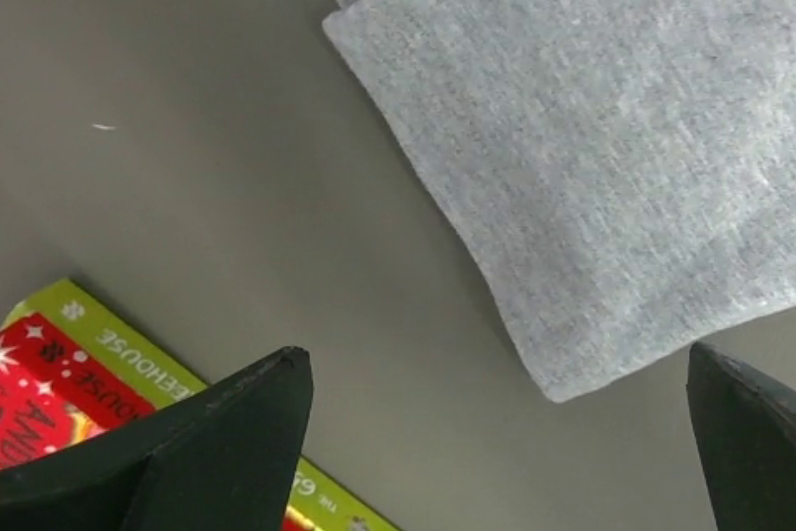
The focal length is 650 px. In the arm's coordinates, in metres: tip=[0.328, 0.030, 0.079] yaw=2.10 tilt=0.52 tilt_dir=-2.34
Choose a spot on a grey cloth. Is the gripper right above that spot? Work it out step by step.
Grey cloth: pixel (691, 104)
Where the gripper would land: (528, 266)
Gap right in the image ≈ 0.046 m
Gap up in the image ≈ 0.051 m
Image right, in the arm's axes = (cos(yaw), sin(yaw)) = (cos(2.10), sin(2.10)) = (-0.505, 0.863)
Image up, in the arm's axes = (-sin(yaw), cos(yaw)) = (-0.863, -0.505)
Move = gap right × image right + gap up × image up = 0.046 × (-0.505, 0.863) + 0.051 × (-0.863, -0.505) = (-0.067, 0.014) m
Goal = tip + move = (0.328, 0.030) + (-0.067, 0.014) = (0.261, 0.044) m
Distance to move = √((-0.067)² + 0.014²) = 0.068 m
Lined up (within 0.02 m)? 0.068 ≥ 0.02, so no
